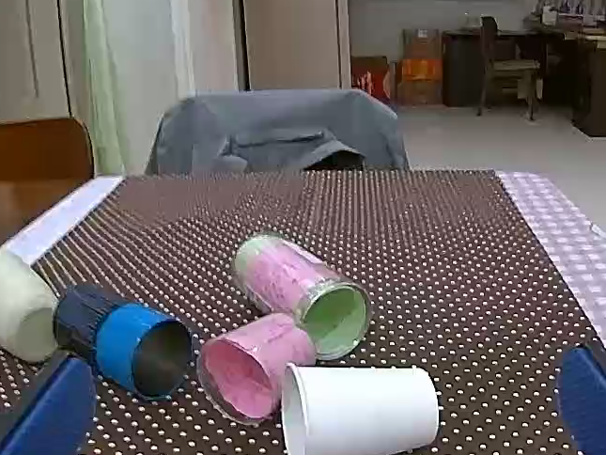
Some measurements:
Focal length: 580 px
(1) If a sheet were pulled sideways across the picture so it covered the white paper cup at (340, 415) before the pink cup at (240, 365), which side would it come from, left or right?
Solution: Right.
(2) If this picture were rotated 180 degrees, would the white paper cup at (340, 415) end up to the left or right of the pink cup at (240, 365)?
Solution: Left.
